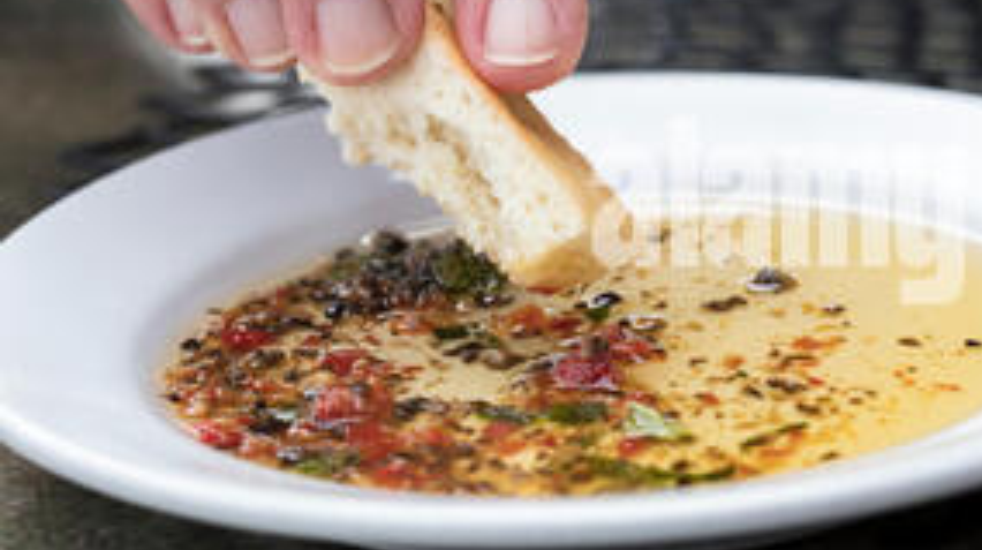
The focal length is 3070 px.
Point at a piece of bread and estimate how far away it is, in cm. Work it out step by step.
Position in the image: (478, 157)
Edge pixels: (299, 70), (603, 268)
Size in pixels = sqrt((603 - 299)**2 + (268 - 70)**2) = 363 px
Real size ~ 4.7 cm
Depth = focal length * real size / size in pixels = 3070 * 4.7 / 363 = 39.7 cm
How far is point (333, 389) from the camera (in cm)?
37.8
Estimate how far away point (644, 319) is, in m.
0.402
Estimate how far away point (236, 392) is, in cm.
38.0
